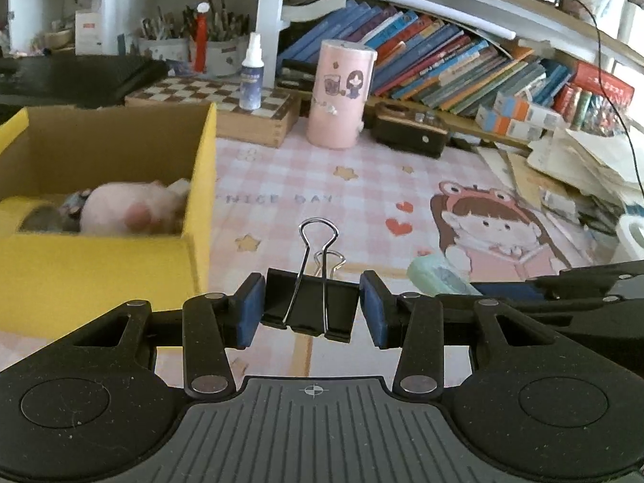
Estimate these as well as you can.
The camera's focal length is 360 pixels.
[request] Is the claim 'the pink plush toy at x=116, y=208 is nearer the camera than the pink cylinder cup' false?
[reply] no
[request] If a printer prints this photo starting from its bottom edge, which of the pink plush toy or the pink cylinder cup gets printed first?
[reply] the pink plush toy
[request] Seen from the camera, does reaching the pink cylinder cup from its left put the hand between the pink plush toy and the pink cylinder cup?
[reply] yes
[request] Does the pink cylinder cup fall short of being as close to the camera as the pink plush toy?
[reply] yes
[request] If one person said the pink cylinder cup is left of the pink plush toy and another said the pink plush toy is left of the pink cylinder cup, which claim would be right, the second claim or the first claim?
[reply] the second claim
